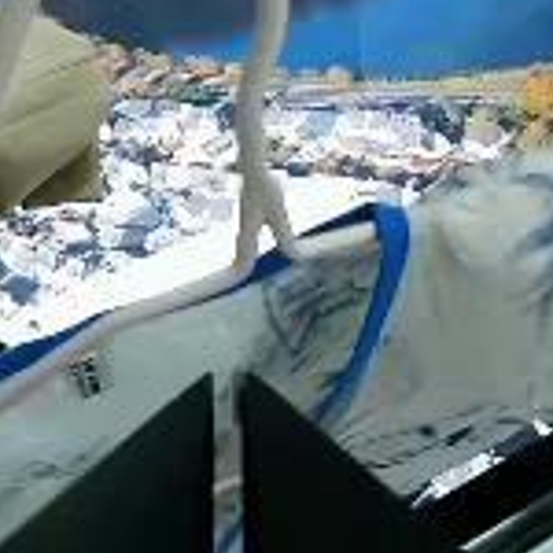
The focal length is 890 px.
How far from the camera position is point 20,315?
64.6cm

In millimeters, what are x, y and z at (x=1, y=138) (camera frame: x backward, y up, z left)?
(-610, 98, 193)

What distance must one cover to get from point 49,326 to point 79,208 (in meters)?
0.10

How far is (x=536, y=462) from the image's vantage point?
2.203 feet

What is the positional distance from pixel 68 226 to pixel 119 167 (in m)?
0.07

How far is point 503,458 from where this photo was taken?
2.197 feet

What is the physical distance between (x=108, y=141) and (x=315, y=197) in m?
0.18

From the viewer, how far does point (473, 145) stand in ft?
2.55

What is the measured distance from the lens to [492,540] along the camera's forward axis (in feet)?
2.11

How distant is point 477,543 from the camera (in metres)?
0.64

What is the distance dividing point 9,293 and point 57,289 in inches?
1.41

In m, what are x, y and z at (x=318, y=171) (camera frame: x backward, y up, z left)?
(-0.746, 0.088, -0.035)

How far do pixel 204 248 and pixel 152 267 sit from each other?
43 mm

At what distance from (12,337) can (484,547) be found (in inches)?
14.58

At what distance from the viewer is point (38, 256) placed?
667 mm

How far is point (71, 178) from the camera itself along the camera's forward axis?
0.68m

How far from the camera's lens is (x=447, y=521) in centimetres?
64.4

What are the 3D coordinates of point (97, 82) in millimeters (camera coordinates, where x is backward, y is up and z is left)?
(-654, 145, 134)
